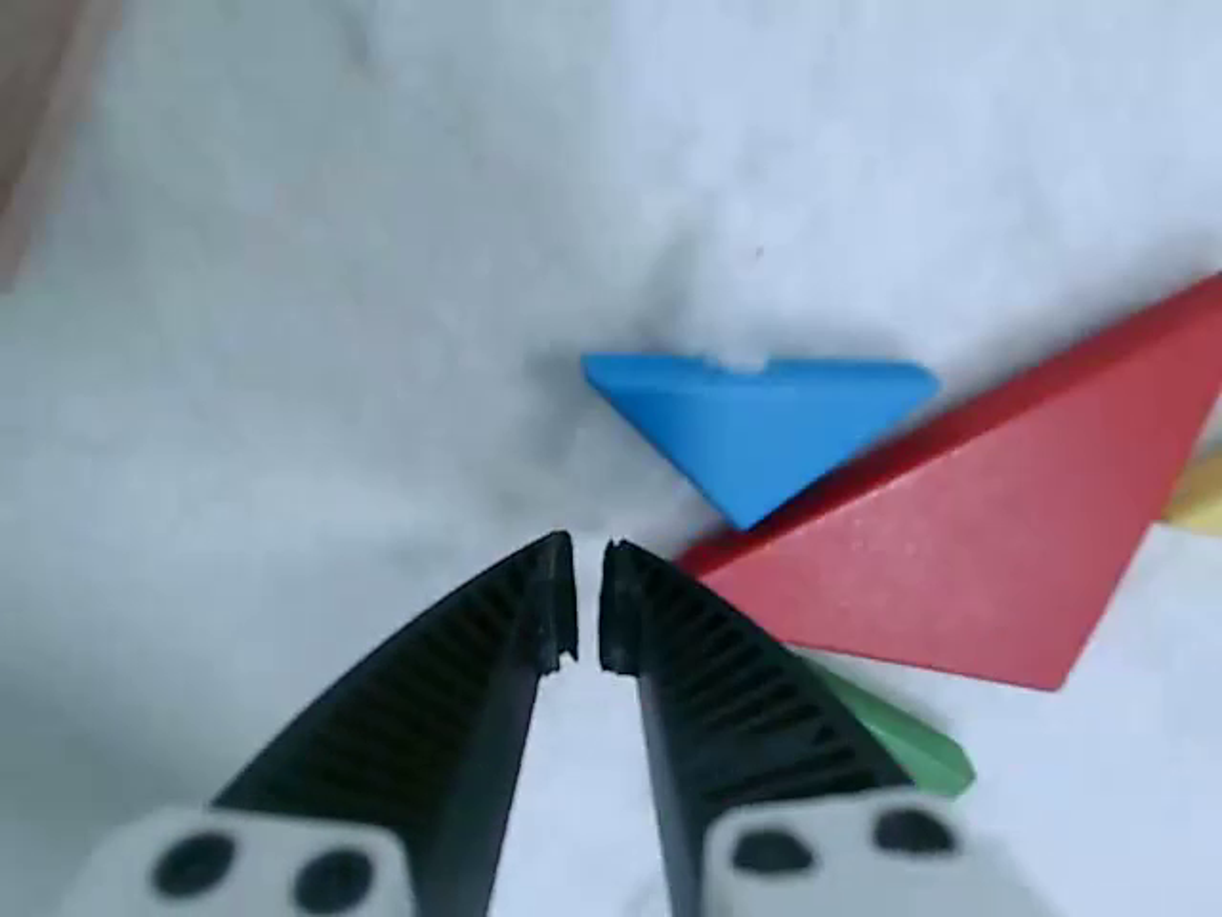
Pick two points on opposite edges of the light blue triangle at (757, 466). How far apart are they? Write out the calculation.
Real size ~ 2.2 cm
Edge pixels: (756, 524), (760, 370)
Size in pixels = sqrt((760 - 756)**2 + (524 - 370)**2) = 154 px
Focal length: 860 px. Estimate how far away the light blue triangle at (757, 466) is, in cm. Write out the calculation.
Distance = focal length * real size / size in pixels = 860 * 2.2 / 154 = 12.3 cm
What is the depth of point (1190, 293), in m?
0.117
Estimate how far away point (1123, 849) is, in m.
0.159
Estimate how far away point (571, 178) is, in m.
0.112
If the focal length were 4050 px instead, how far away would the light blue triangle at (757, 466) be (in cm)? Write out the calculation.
Distance = focal length * real size / size in pixels = 4050 * 2.2 / 154 = 57.9 cm
